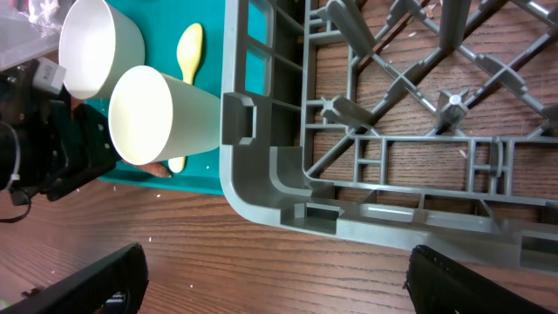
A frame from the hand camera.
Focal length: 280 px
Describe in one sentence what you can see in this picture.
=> A grey plastic rack sits on a brown wood-grain surface beside two white cups and a pale yellow spoon on a teal mat, with a black device at the left and dark gripper parts along the bottom edge.
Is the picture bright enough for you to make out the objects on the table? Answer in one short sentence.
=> Yes, the scene is lit well enough to see the objects clearly.
Can you tell how far the point at column 331, row 257 is from the camera in m? Round it.
=> 0.24
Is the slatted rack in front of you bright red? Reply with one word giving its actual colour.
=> Grey
Of the grey dish rack at column 279, row 182 and the point at column 60, row 71, which sits deeper in the scene?
=> point at column 60, row 71
